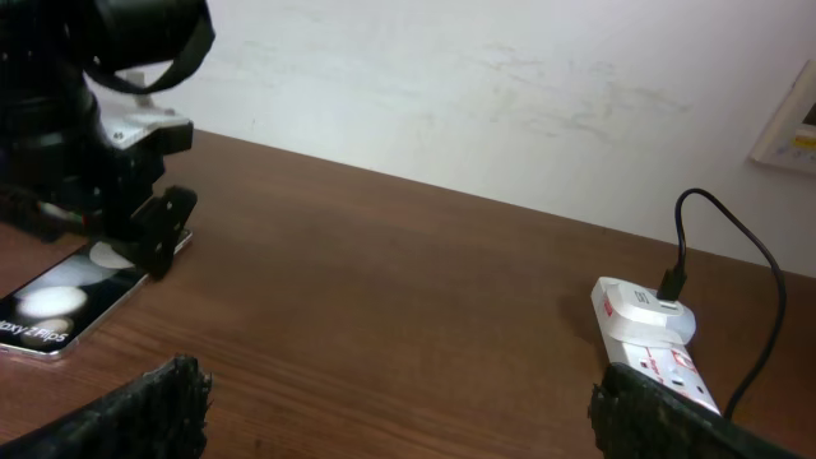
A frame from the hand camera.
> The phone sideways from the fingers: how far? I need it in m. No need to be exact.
I'd say 0.25 m left.
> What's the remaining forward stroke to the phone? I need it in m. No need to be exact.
0.17 m in the pointing direction.
